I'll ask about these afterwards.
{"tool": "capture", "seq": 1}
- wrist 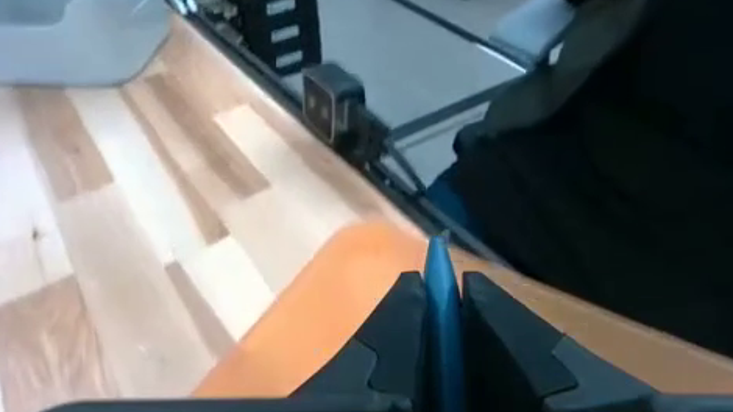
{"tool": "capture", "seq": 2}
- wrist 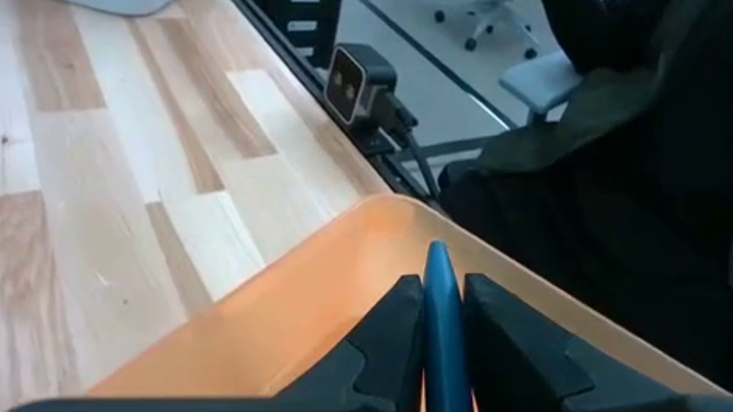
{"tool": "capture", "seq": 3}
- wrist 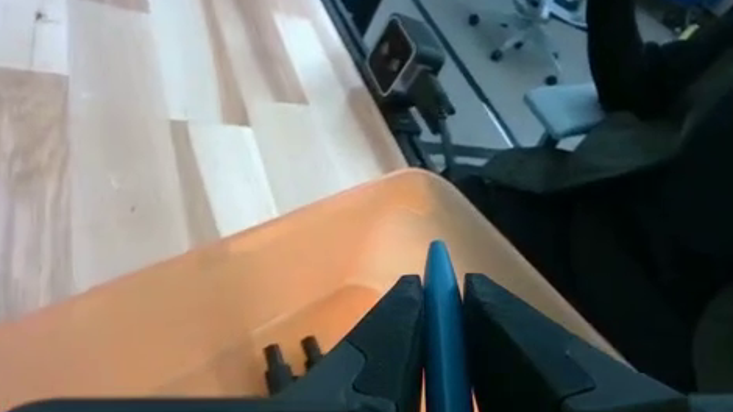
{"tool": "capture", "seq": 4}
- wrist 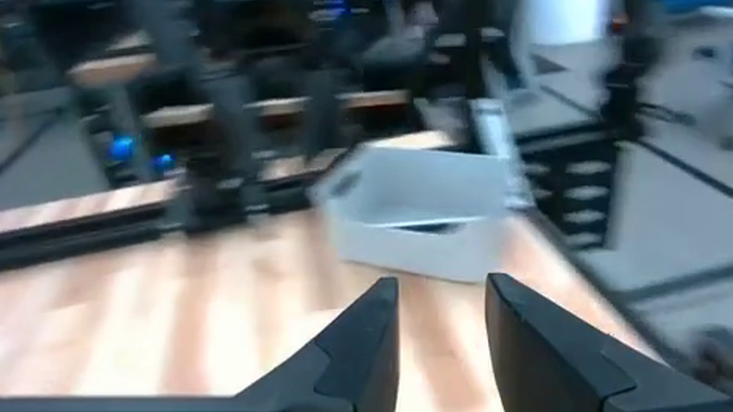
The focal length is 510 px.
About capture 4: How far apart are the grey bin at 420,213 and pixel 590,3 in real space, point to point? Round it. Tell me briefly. roughly 436 centimeters
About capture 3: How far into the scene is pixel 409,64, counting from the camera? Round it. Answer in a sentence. It's roughly 34 centimeters from the lens.
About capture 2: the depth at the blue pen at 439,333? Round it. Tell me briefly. Somewhere near 9 centimeters.
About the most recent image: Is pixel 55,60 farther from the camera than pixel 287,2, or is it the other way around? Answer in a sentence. My answer is pixel 55,60.
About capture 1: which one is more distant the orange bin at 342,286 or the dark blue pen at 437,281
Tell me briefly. The orange bin, I'd say.
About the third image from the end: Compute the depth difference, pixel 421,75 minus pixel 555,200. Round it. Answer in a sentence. Pixel 421,75 is 185 centimeters farther back.
